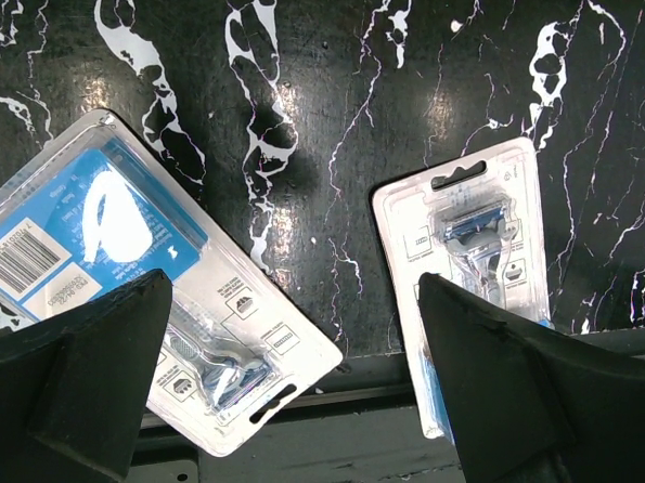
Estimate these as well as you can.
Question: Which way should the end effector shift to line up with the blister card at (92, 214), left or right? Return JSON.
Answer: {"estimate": "left"}

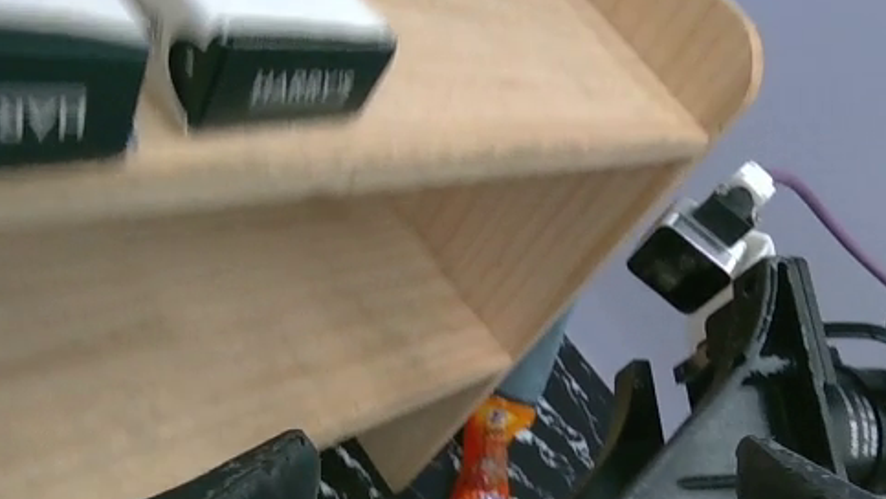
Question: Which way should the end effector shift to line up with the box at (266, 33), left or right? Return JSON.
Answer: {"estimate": "left"}

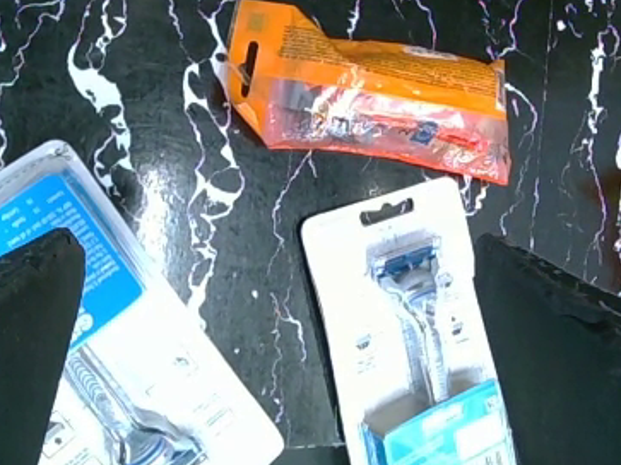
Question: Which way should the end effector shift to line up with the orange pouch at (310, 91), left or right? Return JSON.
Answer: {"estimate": "right"}

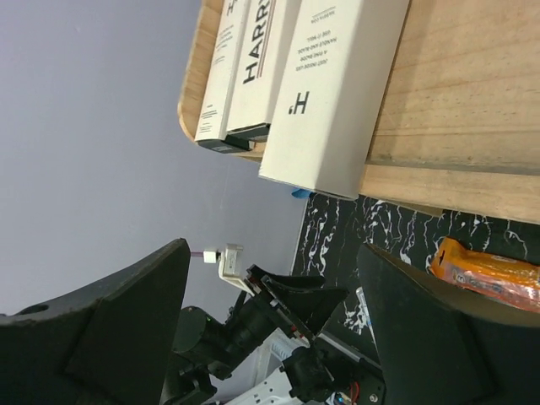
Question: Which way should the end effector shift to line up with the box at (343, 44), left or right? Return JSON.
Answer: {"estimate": "right"}

